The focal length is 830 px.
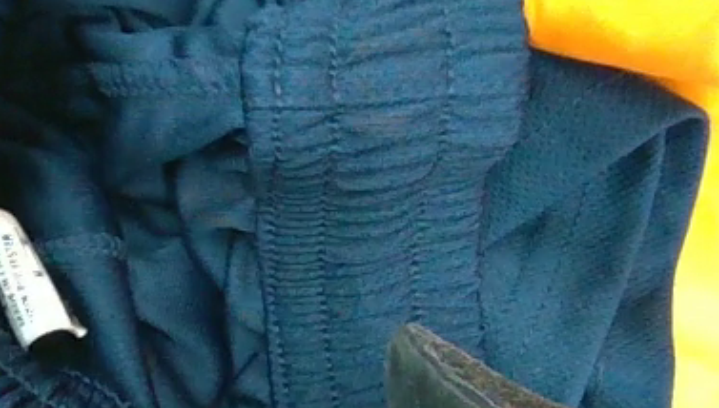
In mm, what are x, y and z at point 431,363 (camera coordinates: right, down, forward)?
(10, 24, 128)

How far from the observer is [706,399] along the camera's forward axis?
0.659ft

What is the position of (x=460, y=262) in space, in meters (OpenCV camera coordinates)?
(0.020, 0.012, 0.177)

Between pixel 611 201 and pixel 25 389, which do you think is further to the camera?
pixel 611 201

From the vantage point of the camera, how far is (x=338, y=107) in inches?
5.90

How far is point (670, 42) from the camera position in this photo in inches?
5.50

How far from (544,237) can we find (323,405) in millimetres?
59

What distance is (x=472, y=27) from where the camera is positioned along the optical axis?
0.155 m

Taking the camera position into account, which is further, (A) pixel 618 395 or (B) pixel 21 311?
(A) pixel 618 395

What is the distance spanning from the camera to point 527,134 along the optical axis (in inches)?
6.94

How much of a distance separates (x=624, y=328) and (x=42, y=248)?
12.6 centimetres

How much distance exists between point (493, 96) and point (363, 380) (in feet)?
0.205

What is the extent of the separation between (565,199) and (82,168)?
0.103 metres

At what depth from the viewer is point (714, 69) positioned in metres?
0.137

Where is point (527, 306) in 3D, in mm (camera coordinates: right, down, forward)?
(34, 22, 183)

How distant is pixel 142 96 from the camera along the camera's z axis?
15.8cm

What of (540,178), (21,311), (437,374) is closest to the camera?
(437,374)

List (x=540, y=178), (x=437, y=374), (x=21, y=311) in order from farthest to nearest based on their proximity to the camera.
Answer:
(x=540, y=178), (x=21, y=311), (x=437, y=374)

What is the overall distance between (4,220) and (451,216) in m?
0.091

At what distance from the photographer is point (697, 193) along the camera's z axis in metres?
0.192

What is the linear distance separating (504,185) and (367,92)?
44mm

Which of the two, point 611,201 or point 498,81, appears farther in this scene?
point 611,201

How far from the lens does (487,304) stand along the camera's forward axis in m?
0.182
